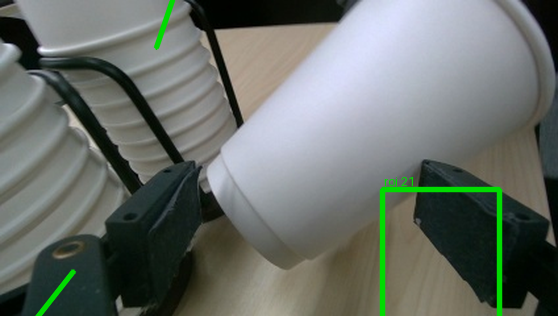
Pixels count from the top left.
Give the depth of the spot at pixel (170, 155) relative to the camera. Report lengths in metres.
0.178 meters
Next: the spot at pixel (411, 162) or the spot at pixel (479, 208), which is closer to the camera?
the spot at pixel (479, 208)
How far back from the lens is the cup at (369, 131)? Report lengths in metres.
0.100 meters
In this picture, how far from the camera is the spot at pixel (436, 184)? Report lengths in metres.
0.082 meters
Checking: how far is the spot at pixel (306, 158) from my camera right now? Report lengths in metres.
0.102 meters
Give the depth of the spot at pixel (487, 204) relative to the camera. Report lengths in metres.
0.067 meters
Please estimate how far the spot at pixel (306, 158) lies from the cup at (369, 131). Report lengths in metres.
0.023 meters
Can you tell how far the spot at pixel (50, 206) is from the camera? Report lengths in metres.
0.113 meters
